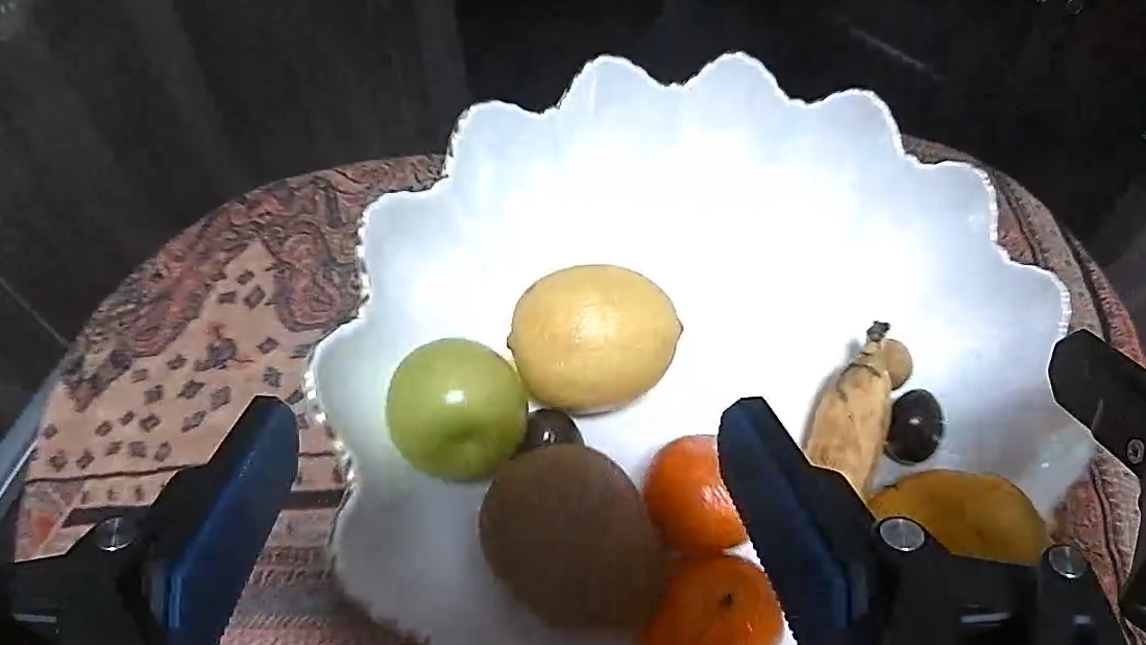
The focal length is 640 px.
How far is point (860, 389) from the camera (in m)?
0.210
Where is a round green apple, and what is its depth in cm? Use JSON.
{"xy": [456, 408], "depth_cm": 19.8}
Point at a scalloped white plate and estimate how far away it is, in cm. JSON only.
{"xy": [683, 173], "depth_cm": 27.7}
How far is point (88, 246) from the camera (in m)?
0.325
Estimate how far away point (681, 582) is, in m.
0.172
